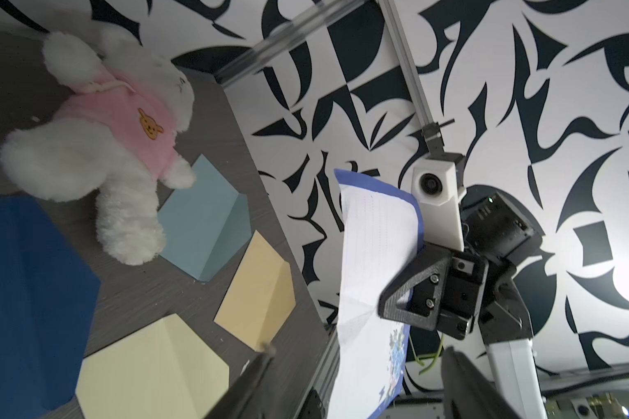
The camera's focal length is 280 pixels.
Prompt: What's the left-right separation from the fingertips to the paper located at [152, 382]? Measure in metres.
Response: 0.275 metres left to line up with the paper located at [152, 382].

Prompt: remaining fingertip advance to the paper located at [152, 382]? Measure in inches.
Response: It's 6.8 inches.

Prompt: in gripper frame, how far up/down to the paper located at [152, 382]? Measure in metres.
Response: The TCP, moving up or down in the gripper frame to center on the paper located at [152, 382], needs to go 0.271 metres down.

